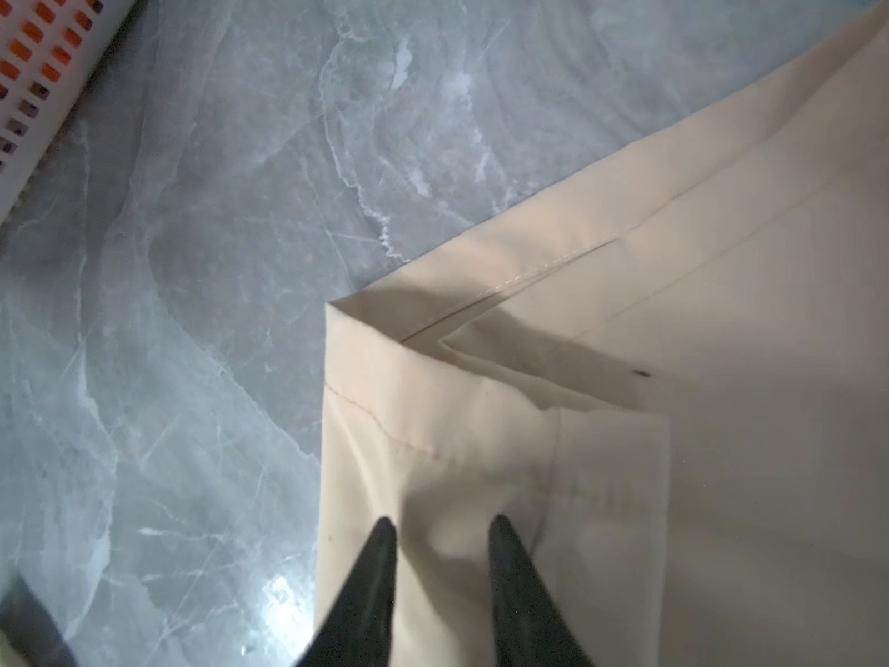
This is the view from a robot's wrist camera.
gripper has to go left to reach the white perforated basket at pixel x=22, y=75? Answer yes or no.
Yes

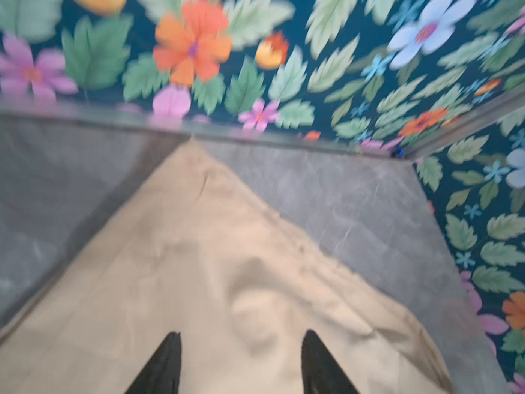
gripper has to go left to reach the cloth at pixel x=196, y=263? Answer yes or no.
Yes

